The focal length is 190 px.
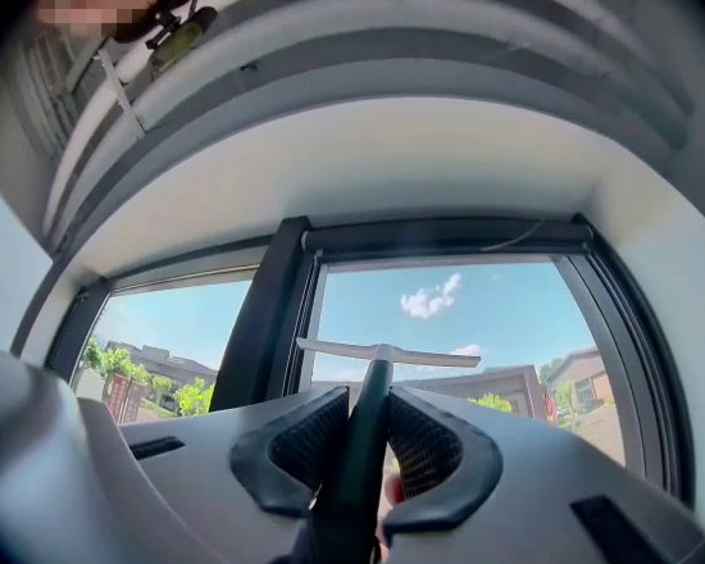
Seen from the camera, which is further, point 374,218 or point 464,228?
point 374,218

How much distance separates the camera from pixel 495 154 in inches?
13.53

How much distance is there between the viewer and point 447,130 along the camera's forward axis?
1.075ft

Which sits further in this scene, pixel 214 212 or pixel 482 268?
pixel 214 212

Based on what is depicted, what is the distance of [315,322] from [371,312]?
121mm

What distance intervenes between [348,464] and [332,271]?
1.419 feet

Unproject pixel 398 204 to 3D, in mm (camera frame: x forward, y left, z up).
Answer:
(490, -119, 208)

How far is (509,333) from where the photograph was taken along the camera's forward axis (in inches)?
12.81

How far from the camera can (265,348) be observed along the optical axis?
308 mm

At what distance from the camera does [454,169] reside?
39.6 centimetres

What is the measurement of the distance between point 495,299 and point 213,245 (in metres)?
0.897

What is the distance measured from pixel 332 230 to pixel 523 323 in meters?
0.498

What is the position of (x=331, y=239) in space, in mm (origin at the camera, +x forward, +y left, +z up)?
(461, 51, 103)

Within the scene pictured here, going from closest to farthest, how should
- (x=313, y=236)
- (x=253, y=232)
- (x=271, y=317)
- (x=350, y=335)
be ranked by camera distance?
(x=271, y=317)
(x=350, y=335)
(x=313, y=236)
(x=253, y=232)

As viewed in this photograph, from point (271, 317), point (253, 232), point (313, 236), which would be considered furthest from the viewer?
point (253, 232)

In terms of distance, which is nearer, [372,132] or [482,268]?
[372,132]

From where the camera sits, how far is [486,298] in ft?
1.240

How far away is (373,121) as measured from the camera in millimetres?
337

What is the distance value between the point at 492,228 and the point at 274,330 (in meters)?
0.532

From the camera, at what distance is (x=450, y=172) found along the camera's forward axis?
403 millimetres

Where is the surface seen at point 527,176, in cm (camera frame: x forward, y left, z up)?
(36.0, -45.1, 28.7)

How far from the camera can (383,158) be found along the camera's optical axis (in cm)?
39.8

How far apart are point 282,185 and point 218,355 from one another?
0.466 metres
